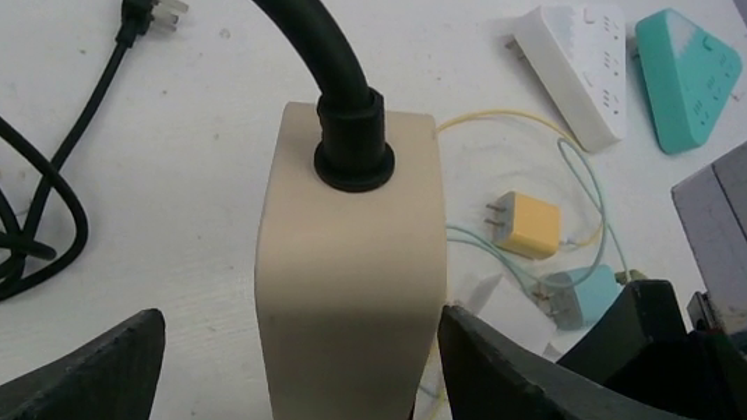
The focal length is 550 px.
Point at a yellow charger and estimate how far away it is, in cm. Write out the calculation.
Pixel: (527, 221)
Endpoints: (494, 216), (559, 237)
Size in the image = sqrt((559 - 494)^2 + (237 - 216)^2) = 68 px
Physical size: about 5.0 cm
Depth = focal length * physical size / size in the image = 550 * 5.0 / 68 = 40.4 cm
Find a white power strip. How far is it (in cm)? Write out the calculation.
Pixel: (573, 45)
Endpoints: (569, 6), (571, 129)
Size in the image = sqrt((571 - 569)^2 + (129 - 6)^2) = 123 px
Physical size: about 10.5 cm
Depth = focal length * physical size / size in the image = 550 * 10.5 / 123 = 47.0 cm
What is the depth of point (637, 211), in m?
0.49
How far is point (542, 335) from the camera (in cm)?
38.4
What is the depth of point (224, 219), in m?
0.35
